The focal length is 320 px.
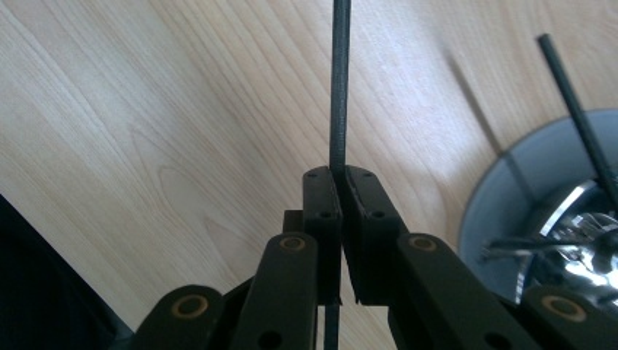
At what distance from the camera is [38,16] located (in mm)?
177

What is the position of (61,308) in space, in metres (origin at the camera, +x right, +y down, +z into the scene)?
(-0.183, 0.099, 0.234)

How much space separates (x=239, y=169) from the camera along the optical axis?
0.20 m

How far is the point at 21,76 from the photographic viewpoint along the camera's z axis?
0.607 feet

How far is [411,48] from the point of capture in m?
0.18

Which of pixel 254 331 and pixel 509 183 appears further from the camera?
pixel 509 183

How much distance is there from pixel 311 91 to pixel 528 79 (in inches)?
4.94

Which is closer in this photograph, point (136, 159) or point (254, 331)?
point (254, 331)

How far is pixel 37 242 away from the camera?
0.22 meters

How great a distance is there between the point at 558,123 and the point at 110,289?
0.31 metres

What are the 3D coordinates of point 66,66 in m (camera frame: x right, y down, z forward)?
(-0.141, -0.064, 0.183)

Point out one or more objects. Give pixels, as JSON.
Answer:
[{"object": "thin black rod", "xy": [338, 88]}]

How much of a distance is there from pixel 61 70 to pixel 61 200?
82 millimetres

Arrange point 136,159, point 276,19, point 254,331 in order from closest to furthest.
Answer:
point 254,331, point 276,19, point 136,159

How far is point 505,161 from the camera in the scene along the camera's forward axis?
18.9 centimetres

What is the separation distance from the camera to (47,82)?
0.609 ft

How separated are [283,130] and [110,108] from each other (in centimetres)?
10.5

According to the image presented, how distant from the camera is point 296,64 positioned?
181 mm
